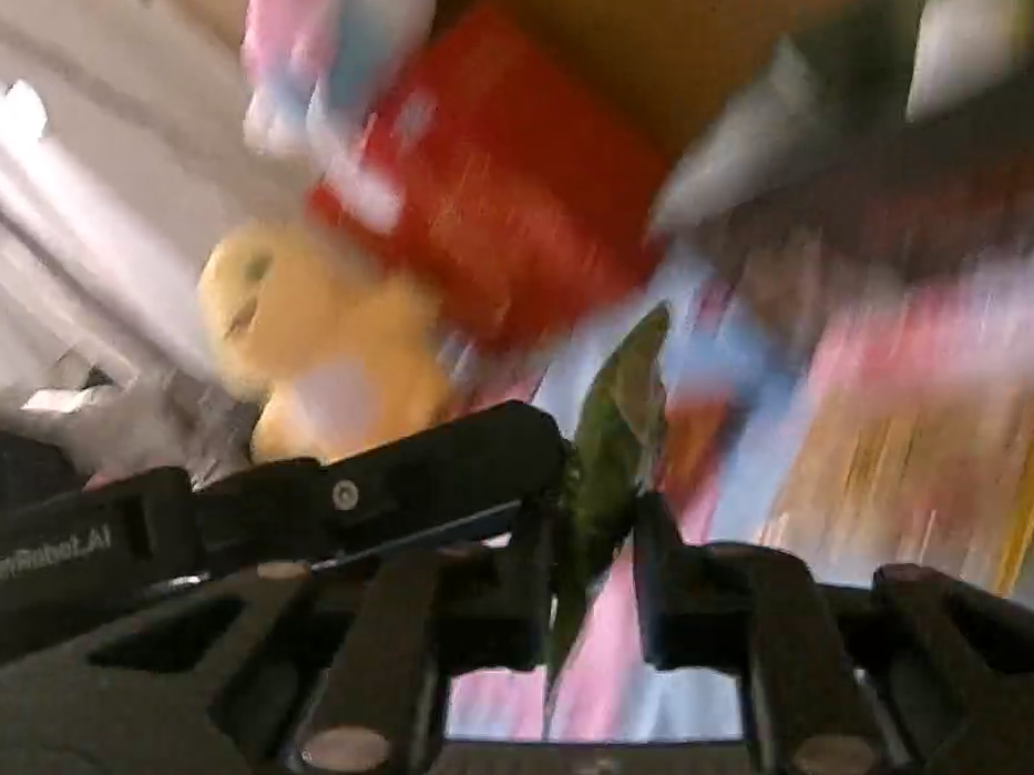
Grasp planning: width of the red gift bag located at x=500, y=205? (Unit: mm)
Roughly 186 mm.
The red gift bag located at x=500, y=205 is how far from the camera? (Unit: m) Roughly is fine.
0.49 m.
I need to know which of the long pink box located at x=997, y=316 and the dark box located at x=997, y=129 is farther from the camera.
Looks like the long pink box.
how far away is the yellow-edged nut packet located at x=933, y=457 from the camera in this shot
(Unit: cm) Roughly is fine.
Approximately 19 cm.
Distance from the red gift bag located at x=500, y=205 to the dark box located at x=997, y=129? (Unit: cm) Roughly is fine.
They're about 35 cm apart.
